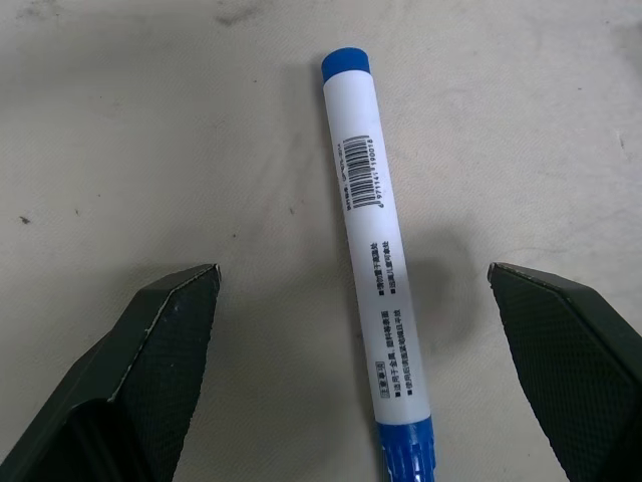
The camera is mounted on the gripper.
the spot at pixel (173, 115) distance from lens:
11.2 centimeters.
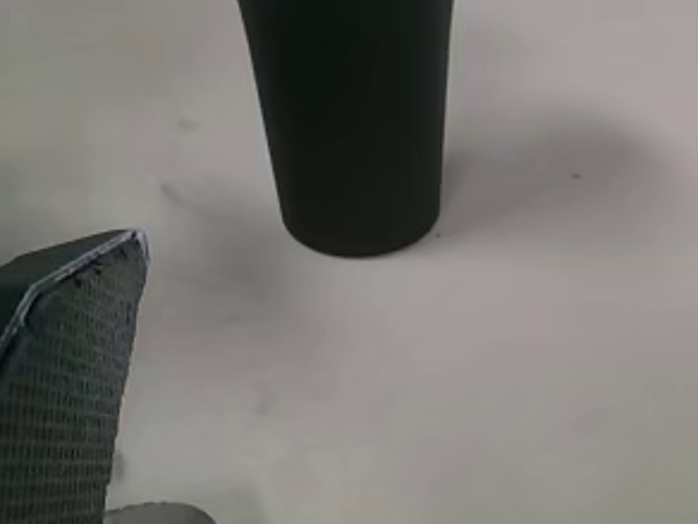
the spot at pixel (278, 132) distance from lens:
32.7 centimeters.
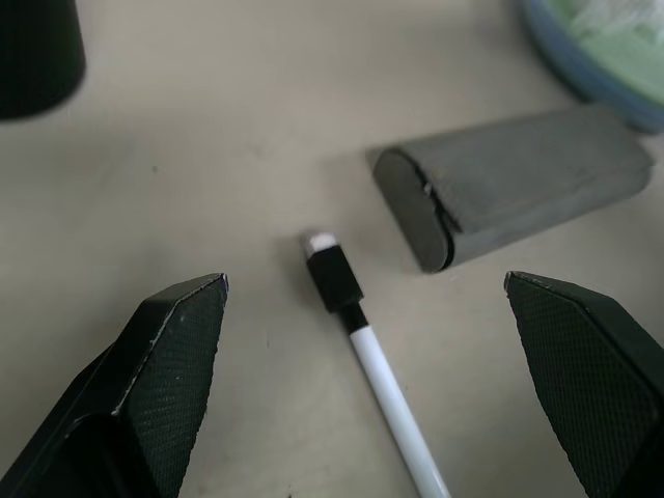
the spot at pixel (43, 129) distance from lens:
14.7 centimeters.
